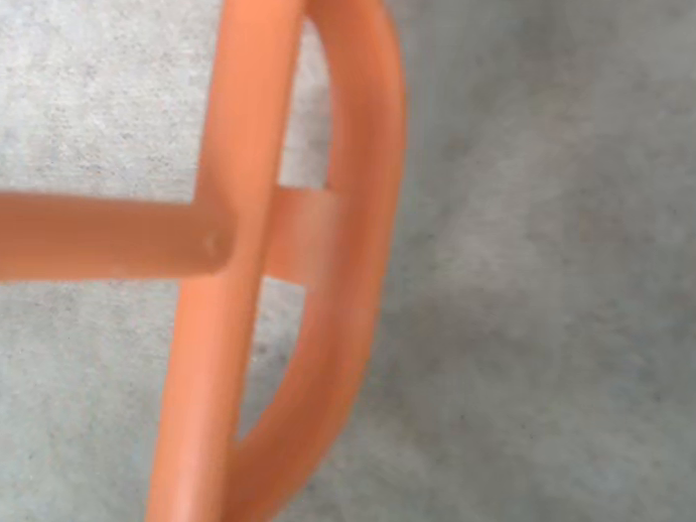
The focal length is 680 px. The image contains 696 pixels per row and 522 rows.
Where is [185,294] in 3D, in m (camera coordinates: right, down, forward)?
(-0.016, 0.003, 0.067)

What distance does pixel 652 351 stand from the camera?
140 millimetres

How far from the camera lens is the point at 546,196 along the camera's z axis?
0.140m

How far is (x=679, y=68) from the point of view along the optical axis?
13.3 cm

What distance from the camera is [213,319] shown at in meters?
0.066

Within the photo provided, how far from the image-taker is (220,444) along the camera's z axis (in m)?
0.069

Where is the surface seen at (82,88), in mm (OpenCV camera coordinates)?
(-69, -42, 165)

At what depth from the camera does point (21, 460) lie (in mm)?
188

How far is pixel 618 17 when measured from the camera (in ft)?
0.440

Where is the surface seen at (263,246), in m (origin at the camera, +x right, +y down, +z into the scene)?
(-0.009, -0.001, 0.067)

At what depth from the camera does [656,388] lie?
0.140 meters

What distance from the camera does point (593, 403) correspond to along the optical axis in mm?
143
